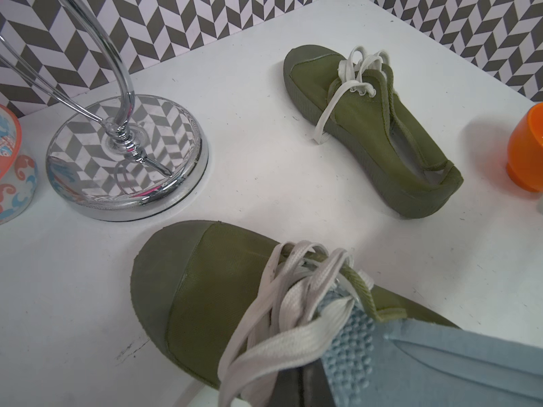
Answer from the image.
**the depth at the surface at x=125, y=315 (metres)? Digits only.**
0.188

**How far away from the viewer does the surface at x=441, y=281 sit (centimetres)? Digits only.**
21.0

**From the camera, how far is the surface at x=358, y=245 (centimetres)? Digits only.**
22.4

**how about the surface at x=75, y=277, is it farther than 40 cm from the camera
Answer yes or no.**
No.

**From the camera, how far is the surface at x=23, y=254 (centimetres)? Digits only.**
21.0

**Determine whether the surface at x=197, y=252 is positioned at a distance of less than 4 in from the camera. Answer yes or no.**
No.

